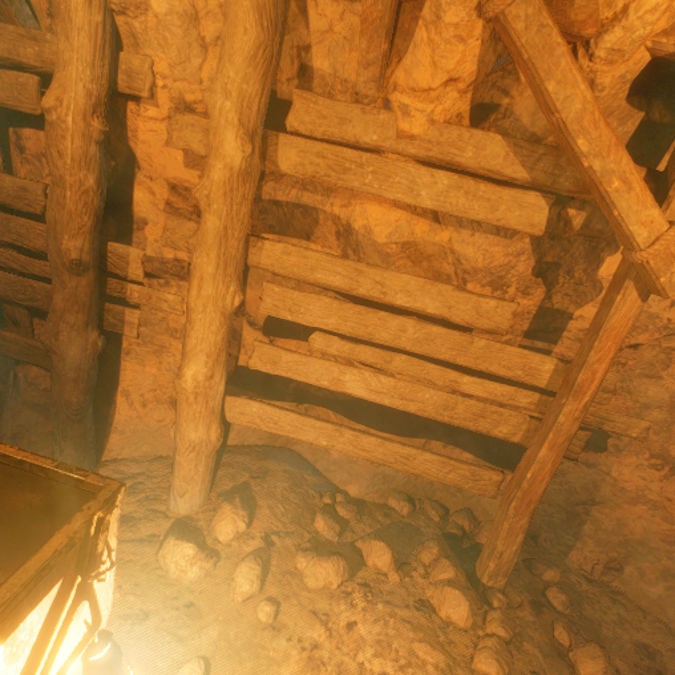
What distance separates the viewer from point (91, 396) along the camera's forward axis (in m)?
3.55

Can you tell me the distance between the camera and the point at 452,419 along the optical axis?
10.9 feet

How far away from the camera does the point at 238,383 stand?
4.13 meters

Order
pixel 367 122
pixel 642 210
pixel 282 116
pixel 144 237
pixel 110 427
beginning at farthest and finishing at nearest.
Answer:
pixel 110 427 > pixel 144 237 > pixel 282 116 > pixel 367 122 > pixel 642 210

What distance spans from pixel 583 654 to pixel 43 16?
617 centimetres

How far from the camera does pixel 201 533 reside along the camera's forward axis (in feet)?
11.2

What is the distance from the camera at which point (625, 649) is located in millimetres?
3378

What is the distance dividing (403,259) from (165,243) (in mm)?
1837

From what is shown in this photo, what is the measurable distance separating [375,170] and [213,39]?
1.40 meters

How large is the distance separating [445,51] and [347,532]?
3736 mm

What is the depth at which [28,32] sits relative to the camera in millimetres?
2899

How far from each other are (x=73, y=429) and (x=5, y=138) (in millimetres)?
2494

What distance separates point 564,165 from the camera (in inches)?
107

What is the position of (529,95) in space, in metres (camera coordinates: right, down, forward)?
(1.18, -1.50, 2.71)

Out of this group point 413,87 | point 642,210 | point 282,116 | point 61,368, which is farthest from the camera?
point 61,368

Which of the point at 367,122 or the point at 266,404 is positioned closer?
the point at 367,122

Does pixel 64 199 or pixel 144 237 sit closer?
pixel 64 199

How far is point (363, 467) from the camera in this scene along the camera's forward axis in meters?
4.31

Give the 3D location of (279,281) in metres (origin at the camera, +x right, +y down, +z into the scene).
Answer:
(-0.52, -0.50, 3.77)

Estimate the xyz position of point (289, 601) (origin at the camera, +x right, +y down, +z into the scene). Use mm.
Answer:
(-359, 1938, 3056)

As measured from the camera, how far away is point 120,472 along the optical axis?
3.83m

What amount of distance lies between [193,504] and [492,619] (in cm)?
249

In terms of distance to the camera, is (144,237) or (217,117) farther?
(144,237)
